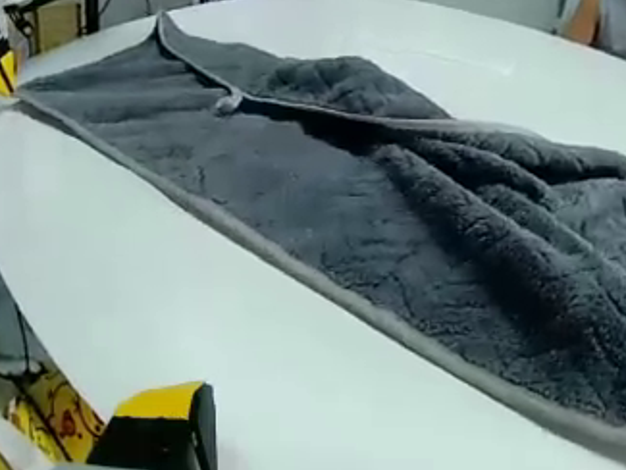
Does point x=484, y=434 sit beyond the 30 cm mark from the camera?
No.
Does point x=495, y=45 sit beyond the 100 cm mark from the camera?
No.
Does point x=131, y=372 sit beyond the 20 cm mark from the camera?
No.
Does point x=326, y=143 sit beyond the 14 cm mark from the camera?
Yes.
